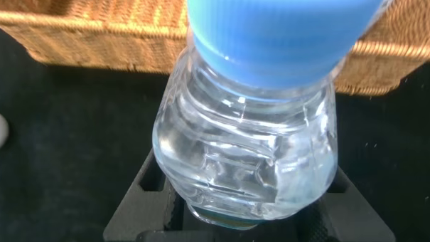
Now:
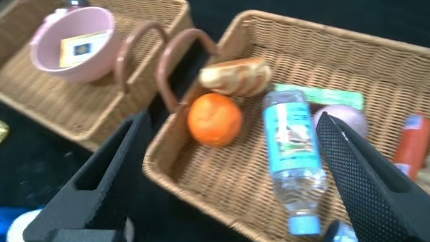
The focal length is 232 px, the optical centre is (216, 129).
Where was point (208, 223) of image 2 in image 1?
[102, 79]
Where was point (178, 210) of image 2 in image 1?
[60, 79]
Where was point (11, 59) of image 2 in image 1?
out of view
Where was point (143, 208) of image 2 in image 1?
[14, 93]
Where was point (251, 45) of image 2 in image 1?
out of view
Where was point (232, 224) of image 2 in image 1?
[105, 26]
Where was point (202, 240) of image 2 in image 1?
[99, 97]
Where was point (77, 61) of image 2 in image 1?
out of view
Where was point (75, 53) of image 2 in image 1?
out of view
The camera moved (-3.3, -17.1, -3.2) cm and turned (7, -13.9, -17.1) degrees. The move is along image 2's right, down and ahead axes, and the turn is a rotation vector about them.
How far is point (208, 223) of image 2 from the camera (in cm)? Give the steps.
In image 1: (102, 79)
Lens distortion: small
Corrected for the turn = (102, 79) rotated by (-7, 13.9, 17.1) degrees = (180, 90)
Parallax in y = 90 − 223 = -133 px
Pixels from centre = 90 − 129 = -39 px
Depth = (focal length × move down − pixels from centre × move ahead) ÷ parallax = (232 × (-17.1) − (-39) × (-3.2)) ÷ (-133) = (-3967.2 − 124.8) ÷ (-133) = -4092 ÷ (-133) = 30.8 cm
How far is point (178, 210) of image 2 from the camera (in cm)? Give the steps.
In image 1: (60, 79)
Lens distortion: small
Corrected for the turn = (60, 79) rotated by (-7, 13.9, 17.1) degrees = (148, 82)
Parallax in y = 82 − 210 = -128 px
Pixels from centre = 82 − 129 = -47 px
Depth = (focal length × move down − pixels from centre × move ahead) ÷ parallax = (232 × (-17.1) − (-47) × (-3.2)) ÷ (-128) = (-3967.2 − 150.4) ÷ (-128) = -4117.6 ÷ (-128) = 32.2 cm
